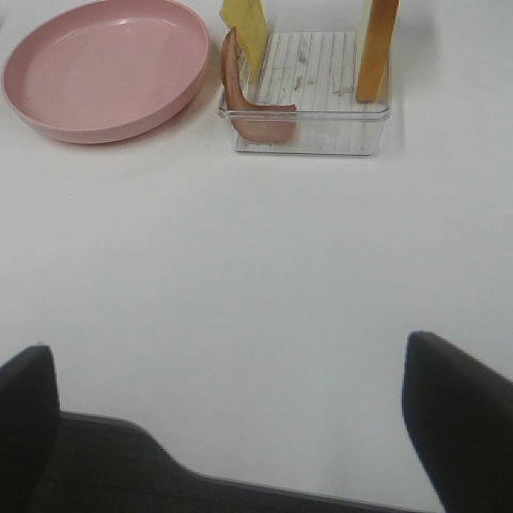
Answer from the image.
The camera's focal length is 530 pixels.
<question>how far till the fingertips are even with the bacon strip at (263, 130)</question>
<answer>Looking down the gripper's axis, the fingertips are behind the bacon strip at (263, 130) by 33.5 cm.</answer>
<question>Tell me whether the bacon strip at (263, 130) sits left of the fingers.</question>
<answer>No</answer>
